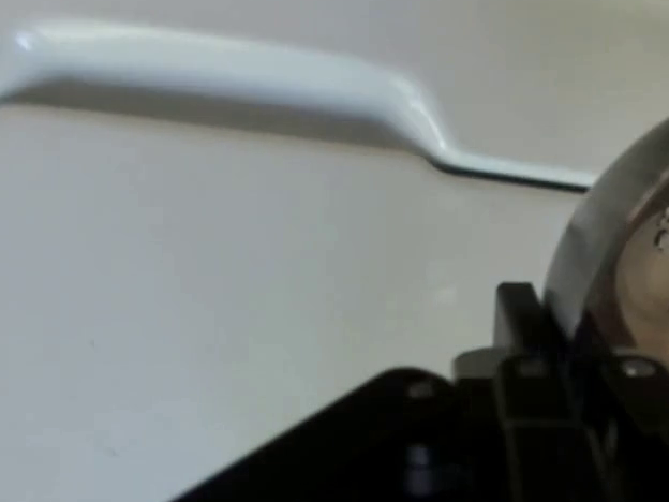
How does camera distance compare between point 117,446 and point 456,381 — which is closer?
point 456,381

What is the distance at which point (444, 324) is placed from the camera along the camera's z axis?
0.925 feet

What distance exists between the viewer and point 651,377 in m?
0.12

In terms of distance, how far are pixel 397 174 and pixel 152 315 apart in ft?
0.32

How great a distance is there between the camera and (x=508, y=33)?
26.9 centimetres

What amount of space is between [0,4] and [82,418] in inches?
5.61

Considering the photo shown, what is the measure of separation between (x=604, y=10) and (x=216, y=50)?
135 millimetres

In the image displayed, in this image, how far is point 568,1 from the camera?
26.7 cm

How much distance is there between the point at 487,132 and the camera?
27.5 centimetres

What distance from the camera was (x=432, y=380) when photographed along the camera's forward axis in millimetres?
122

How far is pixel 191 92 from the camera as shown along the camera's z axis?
0.28 metres

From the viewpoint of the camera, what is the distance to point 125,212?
0.28 m

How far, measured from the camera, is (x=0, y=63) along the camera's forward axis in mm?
272

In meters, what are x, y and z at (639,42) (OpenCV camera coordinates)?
(0.107, -0.073, 0.269)

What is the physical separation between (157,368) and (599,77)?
0.19 meters

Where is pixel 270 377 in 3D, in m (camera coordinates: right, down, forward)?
(-0.022, 0.045, 0.283)

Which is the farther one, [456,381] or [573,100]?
[573,100]

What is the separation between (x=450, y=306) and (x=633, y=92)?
0.327 ft

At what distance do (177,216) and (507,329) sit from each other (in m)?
0.16

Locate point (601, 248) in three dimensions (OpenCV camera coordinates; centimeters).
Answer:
(5.3, -0.1, 15.1)

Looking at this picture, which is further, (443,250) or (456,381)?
(443,250)
